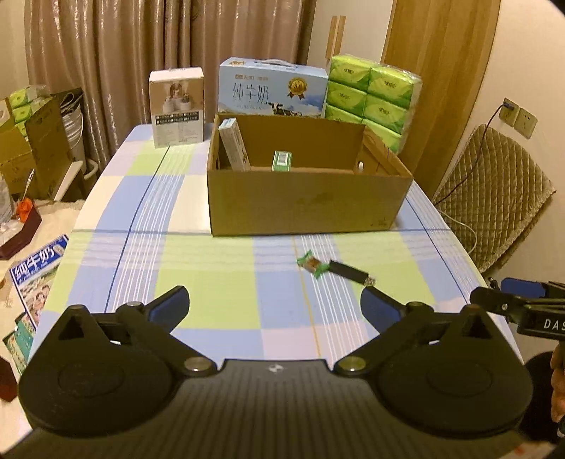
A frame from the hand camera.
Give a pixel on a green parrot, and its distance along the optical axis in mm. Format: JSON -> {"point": null, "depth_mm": null}
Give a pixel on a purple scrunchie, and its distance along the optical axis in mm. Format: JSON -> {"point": null, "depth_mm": null}
Find the checked tablecloth. Give the pixel, then the depth in mm. Format: JSON -> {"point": [212, 268], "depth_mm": 383}
Can the camera see the green carton right now? Format: JSON -> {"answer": true}
Can you see a white product box? Format: JSON -> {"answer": true}
Report the depth value at the point at x=301, y=46. Answer in mm. Format: JSON -> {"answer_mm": 1272}
